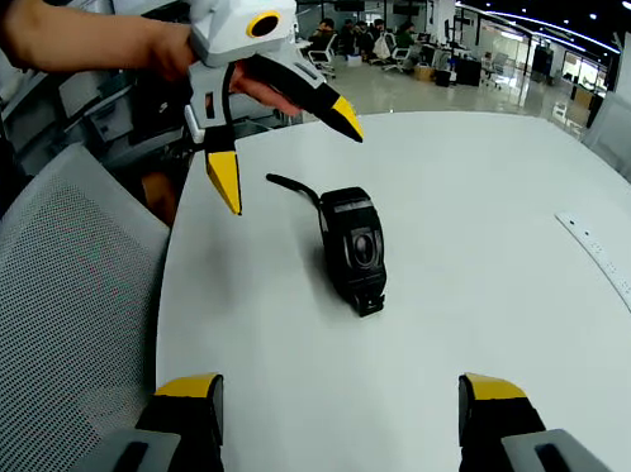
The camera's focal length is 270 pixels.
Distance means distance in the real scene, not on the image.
The Euclidean distance from pixel (406,261) to pixel (385,322) measures 7.6 cm.
Ranking pixel (385,322) and pixel (385,400) by depth, the farther comes out as pixel (385,322).
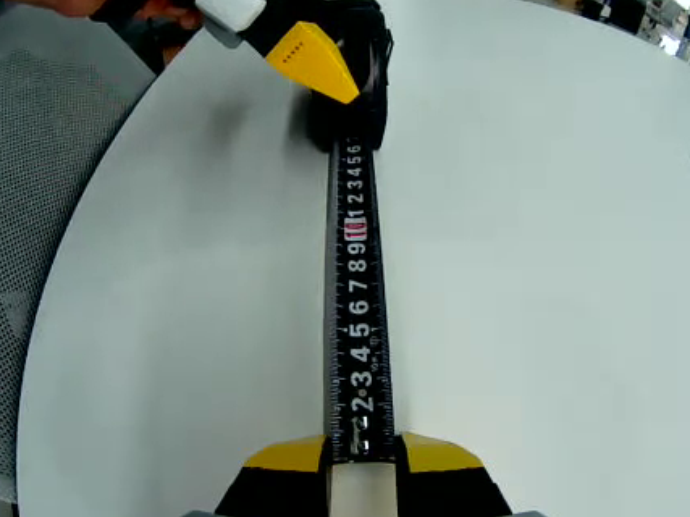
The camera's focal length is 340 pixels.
The Euclidean distance from pixel (419,359) to pixel (522,149) measures 16.0 cm.
Ranking pixel (419,359) and pixel (395,94) by depth, the farther comes out as pixel (395,94).
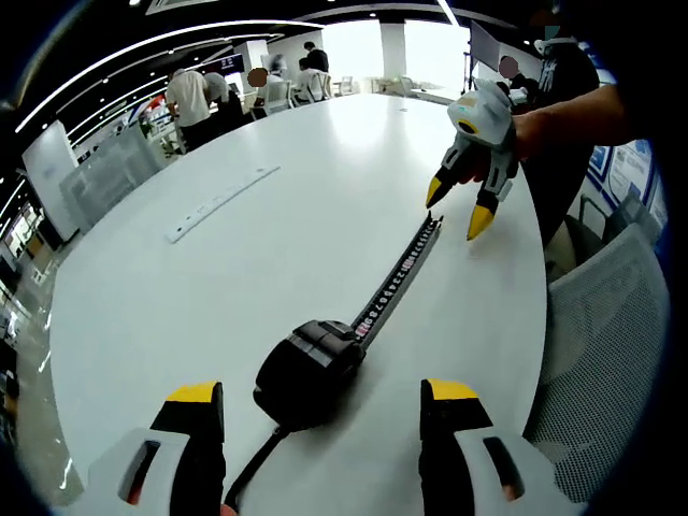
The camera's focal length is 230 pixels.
The Euclidean distance from pixel (377,452) to pixel (224,239) measures 34.4 cm.
Ranking pixel (340,188) and pixel (430,270) by depth, the farther comes out as pixel (340,188).
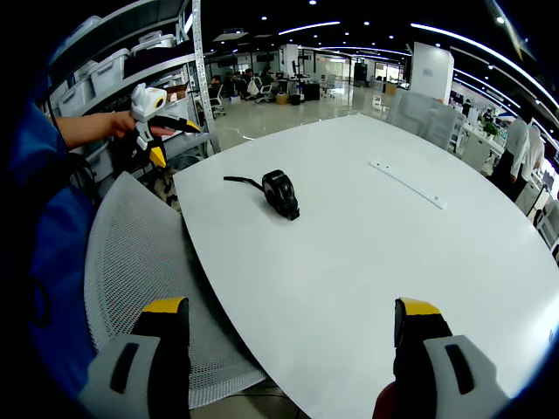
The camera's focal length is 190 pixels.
The Euclidean distance from pixel (361,85) to pixel (210,95) measures 477.0 cm.
Ranking pixel (343,213) and pixel (343,268) by depth, the farther comes out as pixel (343,213).
